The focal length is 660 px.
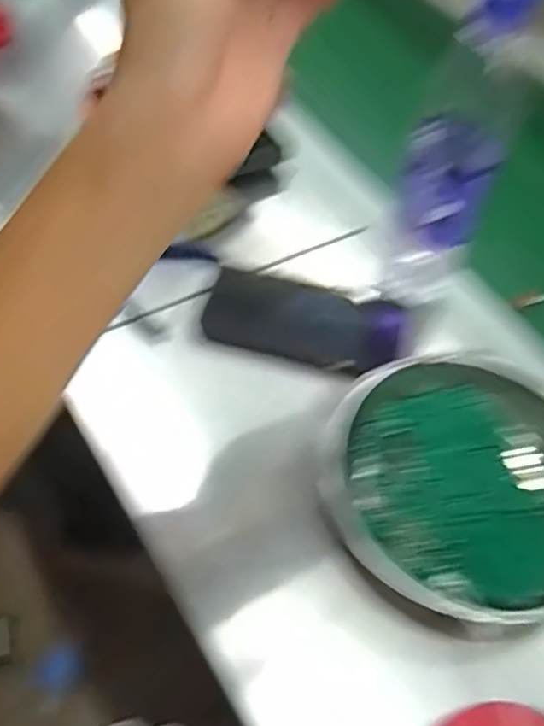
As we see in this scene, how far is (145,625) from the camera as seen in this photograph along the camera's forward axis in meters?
1.06

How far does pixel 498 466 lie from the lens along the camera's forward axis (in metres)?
0.45

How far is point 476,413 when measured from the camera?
471mm

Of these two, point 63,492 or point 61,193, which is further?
point 63,492

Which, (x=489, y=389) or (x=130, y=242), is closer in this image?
(x=130, y=242)

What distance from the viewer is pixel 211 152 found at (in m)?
0.30

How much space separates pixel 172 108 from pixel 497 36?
238 millimetres

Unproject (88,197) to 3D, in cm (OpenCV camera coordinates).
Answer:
(-8.1, -7.2, 29.9)

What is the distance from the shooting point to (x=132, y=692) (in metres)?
1.01

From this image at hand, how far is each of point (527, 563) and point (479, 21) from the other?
328mm

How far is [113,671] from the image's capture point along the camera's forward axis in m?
1.03

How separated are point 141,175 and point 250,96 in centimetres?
6.1

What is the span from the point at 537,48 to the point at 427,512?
15.64 inches

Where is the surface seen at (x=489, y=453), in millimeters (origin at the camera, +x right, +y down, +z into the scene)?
(149, 63, 457)

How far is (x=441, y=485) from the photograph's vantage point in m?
0.44

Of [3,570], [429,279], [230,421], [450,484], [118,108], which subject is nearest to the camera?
[118,108]

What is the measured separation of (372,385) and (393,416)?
29mm

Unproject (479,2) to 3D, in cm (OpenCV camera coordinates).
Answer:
(12.0, -20.8, 41.2)

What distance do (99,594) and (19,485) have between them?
236 millimetres

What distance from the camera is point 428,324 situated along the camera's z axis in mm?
557

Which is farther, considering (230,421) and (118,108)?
(230,421)

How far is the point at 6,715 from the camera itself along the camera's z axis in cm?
101.8

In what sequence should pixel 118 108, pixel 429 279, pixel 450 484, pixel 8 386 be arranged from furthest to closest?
pixel 429 279, pixel 450 484, pixel 8 386, pixel 118 108
